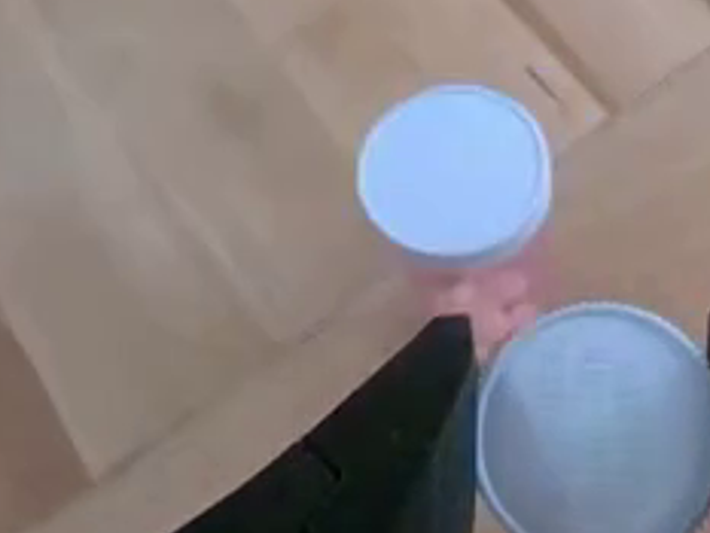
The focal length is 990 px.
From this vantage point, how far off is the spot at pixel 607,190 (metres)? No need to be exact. Roughly 0.19 m from the viewpoint.
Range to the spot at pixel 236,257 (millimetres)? Roughly 371 mm.
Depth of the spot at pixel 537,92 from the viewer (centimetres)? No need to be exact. It's roughly 37 cm from the lens.
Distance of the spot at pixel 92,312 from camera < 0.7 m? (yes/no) Yes.
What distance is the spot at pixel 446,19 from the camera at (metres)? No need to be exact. About 0.40 m from the camera.
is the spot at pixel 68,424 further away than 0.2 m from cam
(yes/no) Yes.
